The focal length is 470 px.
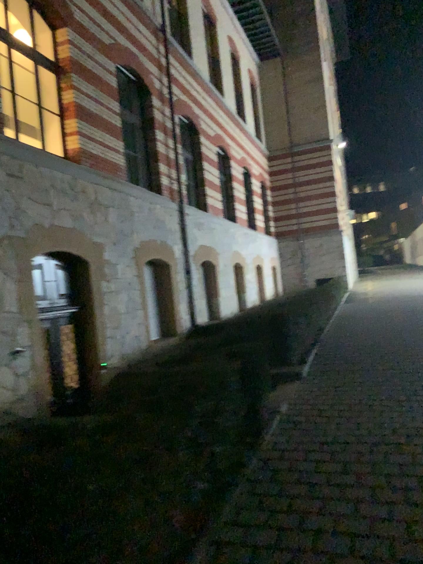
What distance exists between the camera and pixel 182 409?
2.95 m

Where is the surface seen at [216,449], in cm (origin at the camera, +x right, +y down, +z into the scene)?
(4, 117, 317)

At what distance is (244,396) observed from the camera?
15.1 ft

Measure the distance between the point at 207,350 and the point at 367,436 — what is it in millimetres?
1596

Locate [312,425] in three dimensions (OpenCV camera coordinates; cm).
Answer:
(97, 142, 446)

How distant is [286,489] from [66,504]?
6.01 feet

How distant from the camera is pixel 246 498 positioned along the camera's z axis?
10.2 ft

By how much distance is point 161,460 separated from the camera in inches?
103

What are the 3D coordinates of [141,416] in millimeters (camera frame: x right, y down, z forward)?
(-383, 775, 2588)

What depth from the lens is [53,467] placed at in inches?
76.1

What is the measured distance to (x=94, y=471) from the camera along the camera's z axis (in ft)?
6.91

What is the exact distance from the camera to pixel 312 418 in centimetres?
466

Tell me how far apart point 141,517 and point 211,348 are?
2382 mm

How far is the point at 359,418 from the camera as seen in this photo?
449cm

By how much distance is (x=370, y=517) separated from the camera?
2.76 metres
